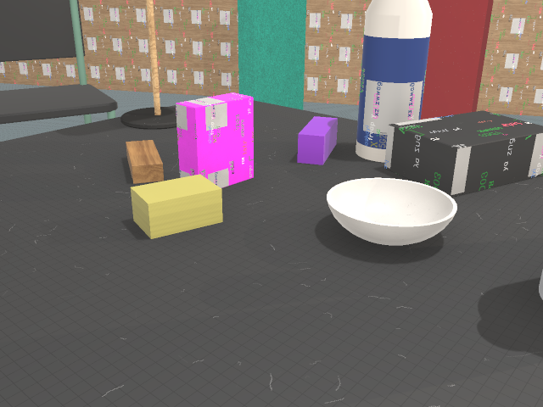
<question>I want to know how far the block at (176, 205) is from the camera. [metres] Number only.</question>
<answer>0.426</answer>
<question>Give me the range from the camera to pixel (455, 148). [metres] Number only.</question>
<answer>0.491</answer>
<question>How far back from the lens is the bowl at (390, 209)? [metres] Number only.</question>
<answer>0.464</answer>
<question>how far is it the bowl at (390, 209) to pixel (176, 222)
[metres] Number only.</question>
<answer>0.179</answer>
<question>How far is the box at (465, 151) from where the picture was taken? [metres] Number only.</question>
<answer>0.495</answer>
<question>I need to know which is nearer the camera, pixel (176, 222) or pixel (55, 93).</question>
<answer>pixel (176, 222)</answer>
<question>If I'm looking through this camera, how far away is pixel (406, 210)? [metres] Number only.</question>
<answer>0.460</answer>
